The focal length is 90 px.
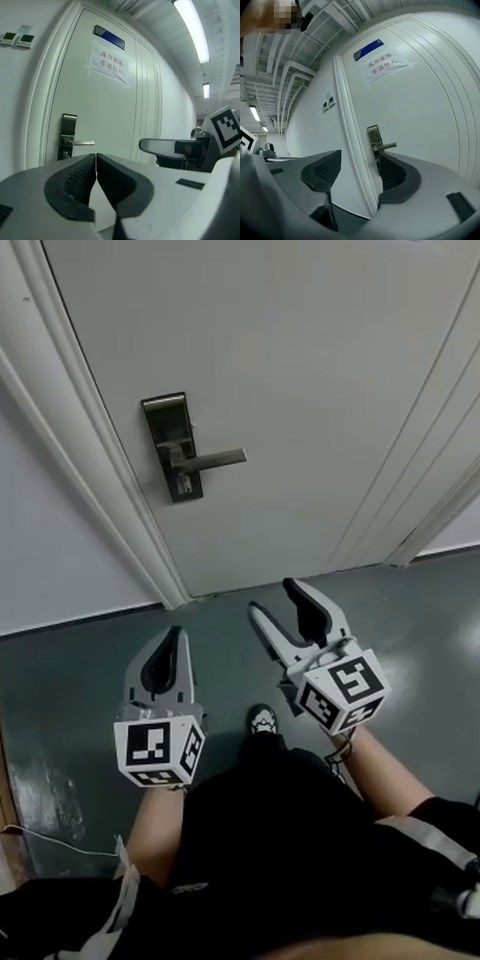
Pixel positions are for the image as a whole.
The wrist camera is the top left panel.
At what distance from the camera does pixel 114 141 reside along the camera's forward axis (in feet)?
1.879

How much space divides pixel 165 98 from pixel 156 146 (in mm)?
1083

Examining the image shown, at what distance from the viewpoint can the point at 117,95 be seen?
22.96 inches

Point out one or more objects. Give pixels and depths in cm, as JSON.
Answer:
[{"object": "paper notice", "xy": [110, 61], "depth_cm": 53.8}, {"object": "blue sign", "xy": [108, 38], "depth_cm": 52.3}, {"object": "plate", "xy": [67, 137], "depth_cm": 36.6}]

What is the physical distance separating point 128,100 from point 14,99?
26.17 inches

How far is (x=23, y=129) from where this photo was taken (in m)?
0.222

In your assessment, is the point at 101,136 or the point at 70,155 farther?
the point at 101,136

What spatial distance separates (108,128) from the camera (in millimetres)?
538

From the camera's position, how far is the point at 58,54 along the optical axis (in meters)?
0.305

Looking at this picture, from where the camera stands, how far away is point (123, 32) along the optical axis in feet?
2.131

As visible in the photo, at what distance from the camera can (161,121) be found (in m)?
0.955

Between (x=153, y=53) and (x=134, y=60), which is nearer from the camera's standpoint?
(x=134, y=60)

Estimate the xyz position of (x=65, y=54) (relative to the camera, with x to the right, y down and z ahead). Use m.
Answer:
(-0.269, -0.346, 0.336)

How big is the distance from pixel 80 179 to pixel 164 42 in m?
2.134

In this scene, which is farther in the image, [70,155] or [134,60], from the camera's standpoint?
[134,60]

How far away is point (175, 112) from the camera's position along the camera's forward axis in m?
1.385

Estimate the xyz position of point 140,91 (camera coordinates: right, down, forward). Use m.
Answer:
(0.185, -0.234, 0.758)

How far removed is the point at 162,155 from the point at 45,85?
1.512 feet
